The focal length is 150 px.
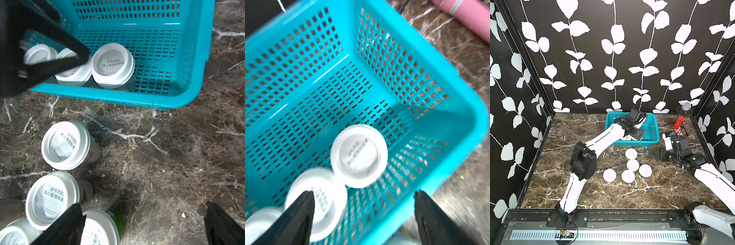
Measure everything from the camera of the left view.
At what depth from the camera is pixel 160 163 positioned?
0.247m

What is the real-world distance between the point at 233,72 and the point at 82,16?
1.223ft

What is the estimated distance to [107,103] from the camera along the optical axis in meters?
0.318

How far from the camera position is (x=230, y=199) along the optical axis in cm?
19.8

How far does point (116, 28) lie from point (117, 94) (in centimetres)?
25.6

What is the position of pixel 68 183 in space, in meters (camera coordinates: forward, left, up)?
(0.211, 0.073, -0.078)

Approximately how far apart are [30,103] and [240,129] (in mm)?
452

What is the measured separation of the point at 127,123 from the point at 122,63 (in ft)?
0.336

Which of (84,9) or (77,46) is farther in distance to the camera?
(84,9)

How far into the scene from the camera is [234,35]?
0.268 meters

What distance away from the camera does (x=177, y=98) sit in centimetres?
16.1

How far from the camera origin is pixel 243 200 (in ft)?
0.629

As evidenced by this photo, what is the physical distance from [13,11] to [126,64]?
15.3cm

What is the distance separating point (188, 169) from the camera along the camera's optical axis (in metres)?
0.229

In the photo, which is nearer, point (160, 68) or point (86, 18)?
point (160, 68)

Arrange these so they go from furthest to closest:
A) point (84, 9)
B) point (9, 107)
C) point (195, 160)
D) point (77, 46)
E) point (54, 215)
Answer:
1. point (9, 107)
2. point (84, 9)
3. point (195, 160)
4. point (54, 215)
5. point (77, 46)

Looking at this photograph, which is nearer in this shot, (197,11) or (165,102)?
(165,102)

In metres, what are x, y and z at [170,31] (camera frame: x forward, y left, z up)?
(0.321, -0.111, 0.192)

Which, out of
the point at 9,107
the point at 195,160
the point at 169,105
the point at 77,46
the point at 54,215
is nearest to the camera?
the point at 77,46

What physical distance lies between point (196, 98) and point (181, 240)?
221mm

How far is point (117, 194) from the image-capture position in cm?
25.7

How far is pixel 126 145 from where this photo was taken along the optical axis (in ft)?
0.910

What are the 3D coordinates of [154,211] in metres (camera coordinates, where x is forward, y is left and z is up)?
(0.229, -0.053, -0.135)
